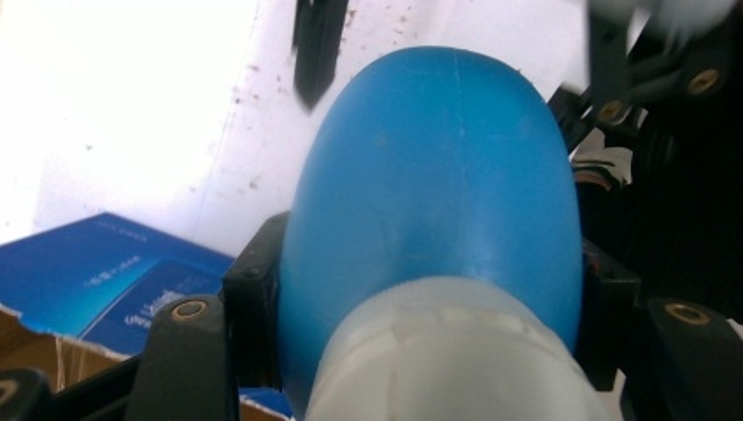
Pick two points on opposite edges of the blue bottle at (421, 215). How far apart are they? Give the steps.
Real span ~ 6.0 cm
Edge pixels: (284, 252), (570, 177)
Apparent span = sqrt((570 - 284)**2 + (252 - 177)**2) = 296 px
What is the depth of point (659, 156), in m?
0.532
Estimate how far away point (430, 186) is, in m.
0.069
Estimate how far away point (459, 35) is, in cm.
31.6
